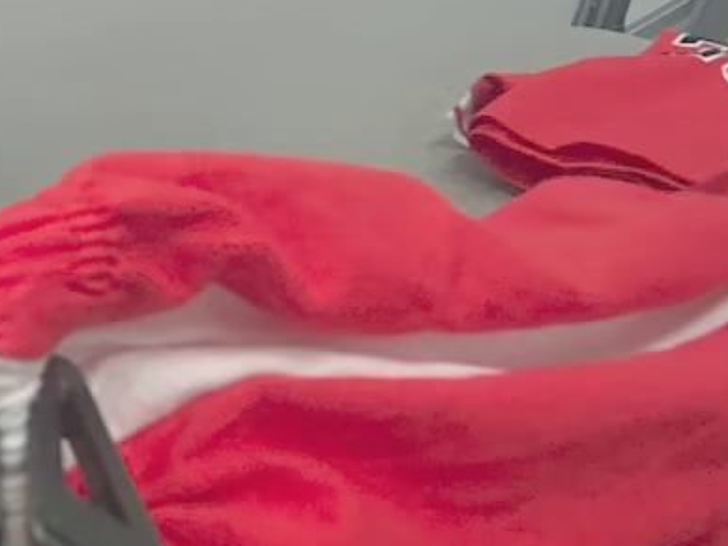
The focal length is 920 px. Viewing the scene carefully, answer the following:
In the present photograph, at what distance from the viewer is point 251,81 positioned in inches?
35.78

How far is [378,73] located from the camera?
106.7 cm

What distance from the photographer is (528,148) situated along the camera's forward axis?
18.37 inches

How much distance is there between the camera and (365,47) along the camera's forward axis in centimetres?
102.1

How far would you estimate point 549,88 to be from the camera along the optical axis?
0.495 meters
